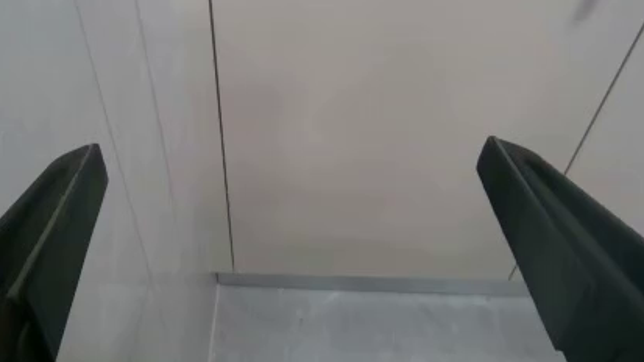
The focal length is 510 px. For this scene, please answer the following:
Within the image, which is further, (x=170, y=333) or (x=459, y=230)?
(x=459, y=230)

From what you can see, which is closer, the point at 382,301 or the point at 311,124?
the point at 311,124

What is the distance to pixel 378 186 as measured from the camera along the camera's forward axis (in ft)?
2.034

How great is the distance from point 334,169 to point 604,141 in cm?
29.6

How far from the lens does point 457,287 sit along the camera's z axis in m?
0.854

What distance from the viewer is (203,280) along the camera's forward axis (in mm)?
638

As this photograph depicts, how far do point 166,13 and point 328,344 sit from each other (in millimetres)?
559

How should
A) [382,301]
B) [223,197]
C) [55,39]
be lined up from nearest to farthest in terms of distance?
[55,39] → [223,197] → [382,301]

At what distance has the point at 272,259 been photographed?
71.4cm

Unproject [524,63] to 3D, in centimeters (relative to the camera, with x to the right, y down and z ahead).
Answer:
(19.1, -11.2, 51.2)

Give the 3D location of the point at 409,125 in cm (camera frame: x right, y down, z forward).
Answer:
(9.0, -5.9, 55.6)

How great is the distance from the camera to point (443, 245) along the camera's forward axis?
707mm

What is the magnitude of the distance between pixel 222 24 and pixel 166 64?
3.40 inches

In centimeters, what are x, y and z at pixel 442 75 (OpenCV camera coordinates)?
(11.4, -10.2, 51.3)

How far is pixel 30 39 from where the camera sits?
0.179 metres

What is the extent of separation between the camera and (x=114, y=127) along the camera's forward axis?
0.272 metres

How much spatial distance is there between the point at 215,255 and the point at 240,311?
14.5 centimetres

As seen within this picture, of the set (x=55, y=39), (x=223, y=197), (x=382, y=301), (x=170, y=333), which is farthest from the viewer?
(x=382, y=301)

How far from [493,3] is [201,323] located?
1.598 feet

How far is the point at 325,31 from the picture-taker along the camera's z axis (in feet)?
1.520

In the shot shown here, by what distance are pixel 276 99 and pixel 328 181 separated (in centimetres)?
13.5

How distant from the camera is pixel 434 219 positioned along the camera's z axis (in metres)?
0.668

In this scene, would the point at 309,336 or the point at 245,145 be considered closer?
the point at 245,145
